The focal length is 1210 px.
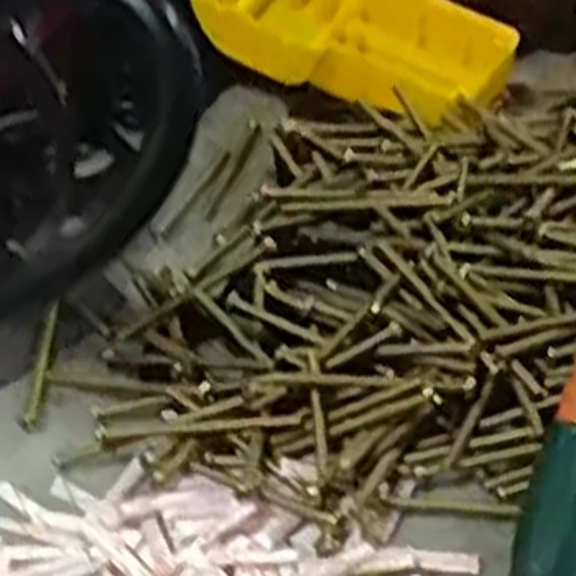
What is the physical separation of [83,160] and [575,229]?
0.19m

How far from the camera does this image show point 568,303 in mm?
355

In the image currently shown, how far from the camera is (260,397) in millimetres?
338

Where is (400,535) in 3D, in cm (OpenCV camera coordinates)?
(3.0, 6.7, 31.9)

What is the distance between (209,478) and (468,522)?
0.234 ft

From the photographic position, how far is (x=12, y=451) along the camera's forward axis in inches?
13.69

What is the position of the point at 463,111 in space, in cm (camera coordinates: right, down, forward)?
(5.9, -5.9, 41.4)

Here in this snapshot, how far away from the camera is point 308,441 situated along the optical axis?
0.33 metres

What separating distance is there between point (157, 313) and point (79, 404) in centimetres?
3.6

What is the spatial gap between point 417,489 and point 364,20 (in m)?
0.21

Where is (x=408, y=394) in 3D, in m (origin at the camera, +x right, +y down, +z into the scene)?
(0.032, 0.028, 0.321)

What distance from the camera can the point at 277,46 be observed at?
0.45 meters

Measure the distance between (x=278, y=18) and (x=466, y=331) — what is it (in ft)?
0.65

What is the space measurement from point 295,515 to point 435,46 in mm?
213

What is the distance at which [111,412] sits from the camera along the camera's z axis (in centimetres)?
35.3

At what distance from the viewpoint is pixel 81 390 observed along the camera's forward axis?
0.36m

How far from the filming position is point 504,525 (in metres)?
0.32

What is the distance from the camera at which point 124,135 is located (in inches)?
18.30
